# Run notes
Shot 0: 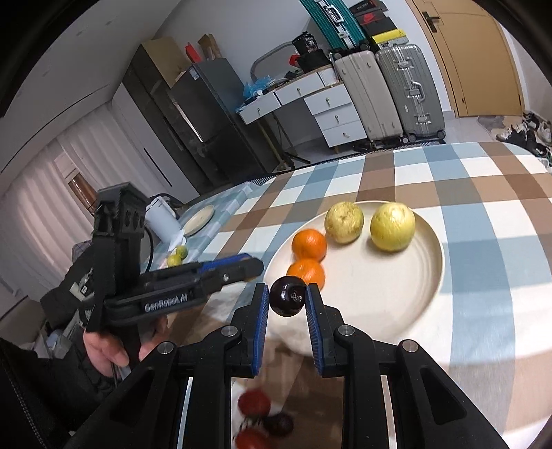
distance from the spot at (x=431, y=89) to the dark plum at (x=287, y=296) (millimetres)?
roughly 1639mm
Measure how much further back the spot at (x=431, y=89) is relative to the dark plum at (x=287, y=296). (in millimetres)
roughly 780mm
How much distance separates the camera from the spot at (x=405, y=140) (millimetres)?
roughly 1282mm
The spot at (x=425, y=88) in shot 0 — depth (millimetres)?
roughly 916mm
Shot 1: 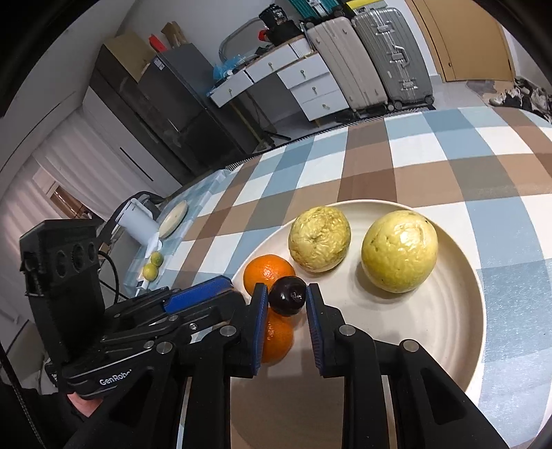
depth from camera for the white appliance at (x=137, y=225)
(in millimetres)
roughly 860mm
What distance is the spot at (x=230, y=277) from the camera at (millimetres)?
roughly 241mm
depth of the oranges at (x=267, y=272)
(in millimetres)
roughly 154mm
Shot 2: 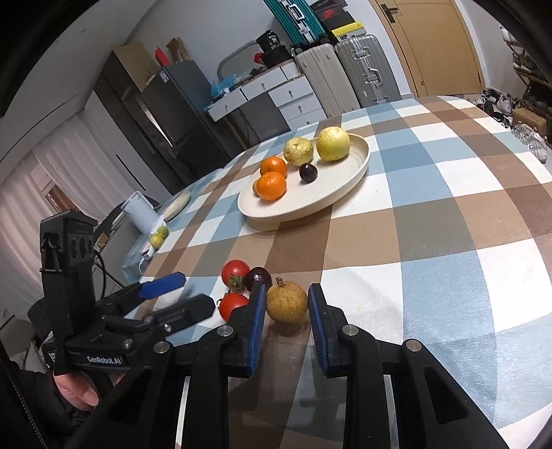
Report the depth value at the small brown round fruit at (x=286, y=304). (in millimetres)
roughly 121mm
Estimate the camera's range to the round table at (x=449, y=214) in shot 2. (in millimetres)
roughly 144mm
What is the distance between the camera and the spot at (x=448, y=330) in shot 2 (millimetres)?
roughly 92mm
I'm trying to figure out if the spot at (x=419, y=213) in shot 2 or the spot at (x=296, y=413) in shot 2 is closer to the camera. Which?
the spot at (x=296, y=413) in shot 2
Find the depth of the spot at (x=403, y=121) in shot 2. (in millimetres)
roughly 297mm
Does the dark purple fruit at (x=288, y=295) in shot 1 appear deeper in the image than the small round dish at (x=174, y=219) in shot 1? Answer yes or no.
no
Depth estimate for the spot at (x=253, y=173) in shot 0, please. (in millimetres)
roughly 2150mm
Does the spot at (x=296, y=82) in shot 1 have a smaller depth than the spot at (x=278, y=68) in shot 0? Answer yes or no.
yes
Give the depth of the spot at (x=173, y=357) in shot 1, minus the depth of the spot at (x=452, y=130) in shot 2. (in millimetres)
-153mm
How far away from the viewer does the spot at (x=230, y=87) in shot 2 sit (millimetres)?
roughly 1552mm
